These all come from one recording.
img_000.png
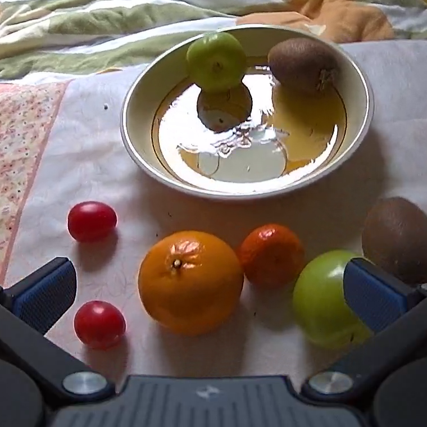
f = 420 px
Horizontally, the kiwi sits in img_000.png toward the right.
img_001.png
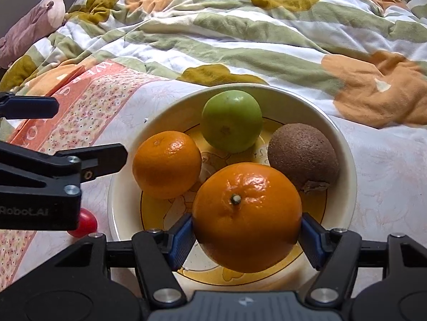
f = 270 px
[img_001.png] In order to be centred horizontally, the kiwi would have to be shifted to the left.
